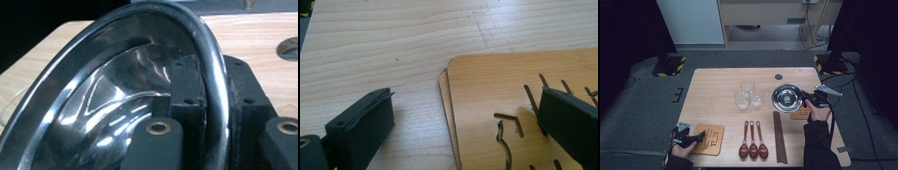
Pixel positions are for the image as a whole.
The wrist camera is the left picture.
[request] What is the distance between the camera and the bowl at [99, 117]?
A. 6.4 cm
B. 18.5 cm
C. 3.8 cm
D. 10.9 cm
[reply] B
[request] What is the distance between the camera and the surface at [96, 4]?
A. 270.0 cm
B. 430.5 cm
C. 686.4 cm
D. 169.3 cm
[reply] D
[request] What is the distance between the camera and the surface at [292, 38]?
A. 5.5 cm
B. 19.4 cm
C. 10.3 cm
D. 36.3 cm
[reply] D
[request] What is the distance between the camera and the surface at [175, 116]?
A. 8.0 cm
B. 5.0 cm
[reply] A
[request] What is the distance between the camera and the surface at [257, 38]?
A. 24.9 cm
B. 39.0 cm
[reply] B
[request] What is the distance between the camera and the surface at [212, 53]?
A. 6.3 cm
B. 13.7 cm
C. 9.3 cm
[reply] C
